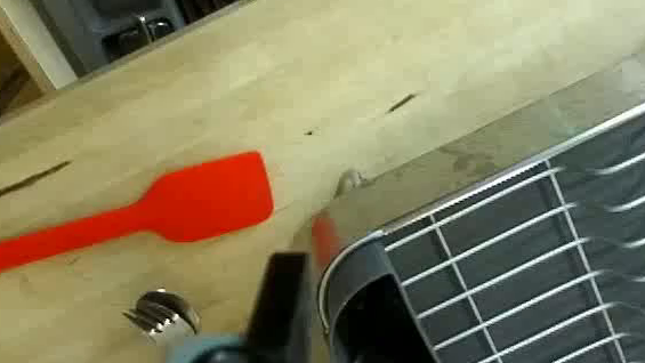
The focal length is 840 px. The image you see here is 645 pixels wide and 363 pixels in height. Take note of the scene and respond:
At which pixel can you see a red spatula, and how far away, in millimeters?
[212,196], 580 millimeters

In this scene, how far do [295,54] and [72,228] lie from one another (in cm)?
19.3

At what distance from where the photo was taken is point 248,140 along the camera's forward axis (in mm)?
574

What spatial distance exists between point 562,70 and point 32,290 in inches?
15.82

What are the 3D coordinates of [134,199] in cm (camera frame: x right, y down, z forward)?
(-12.8, 1.2, 58.2)

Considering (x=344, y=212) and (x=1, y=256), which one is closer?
(x=344, y=212)

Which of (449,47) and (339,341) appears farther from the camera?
(449,47)

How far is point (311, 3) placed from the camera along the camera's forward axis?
54.1 centimetres

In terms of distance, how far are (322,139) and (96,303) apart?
0.664ft

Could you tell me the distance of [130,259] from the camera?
1.973ft

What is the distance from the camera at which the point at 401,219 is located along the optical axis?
0.476 metres

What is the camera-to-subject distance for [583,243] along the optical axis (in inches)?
22.65

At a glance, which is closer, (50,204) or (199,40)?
(199,40)

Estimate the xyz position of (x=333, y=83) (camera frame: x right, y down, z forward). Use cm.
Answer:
(0.8, -6.5, 56.3)

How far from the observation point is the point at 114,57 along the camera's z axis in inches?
27.36

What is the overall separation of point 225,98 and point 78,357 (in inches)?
9.02

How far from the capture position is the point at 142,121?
1.841ft

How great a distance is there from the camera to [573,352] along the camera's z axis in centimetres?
61.9
